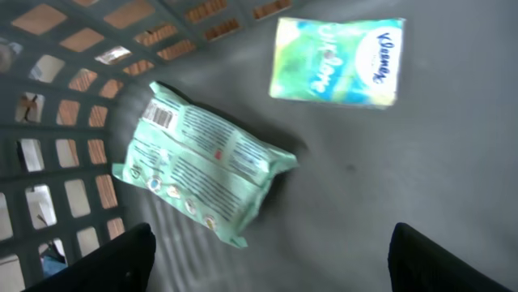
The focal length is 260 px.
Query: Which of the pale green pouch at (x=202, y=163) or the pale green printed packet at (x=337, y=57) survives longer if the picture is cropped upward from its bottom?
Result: the pale green printed packet
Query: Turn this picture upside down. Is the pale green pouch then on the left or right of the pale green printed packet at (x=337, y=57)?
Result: right
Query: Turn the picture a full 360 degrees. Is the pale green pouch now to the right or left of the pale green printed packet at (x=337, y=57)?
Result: left
